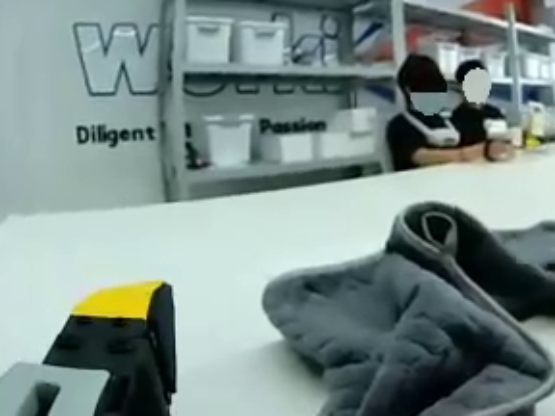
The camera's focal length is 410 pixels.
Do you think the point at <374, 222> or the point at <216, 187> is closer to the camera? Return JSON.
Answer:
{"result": "point at <374, 222>"}
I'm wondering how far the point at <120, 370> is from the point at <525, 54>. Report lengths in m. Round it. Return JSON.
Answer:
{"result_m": 4.1}
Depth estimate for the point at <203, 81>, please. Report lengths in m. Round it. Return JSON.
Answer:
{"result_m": 2.6}
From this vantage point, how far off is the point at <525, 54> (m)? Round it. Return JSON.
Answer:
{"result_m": 3.1}
